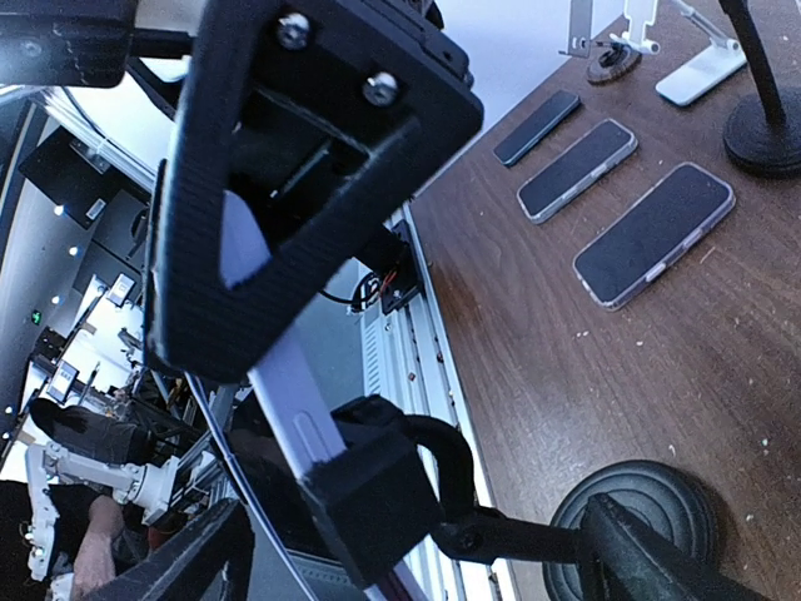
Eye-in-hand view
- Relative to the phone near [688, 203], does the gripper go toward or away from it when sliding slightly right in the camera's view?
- toward
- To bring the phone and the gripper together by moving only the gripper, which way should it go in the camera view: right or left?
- right
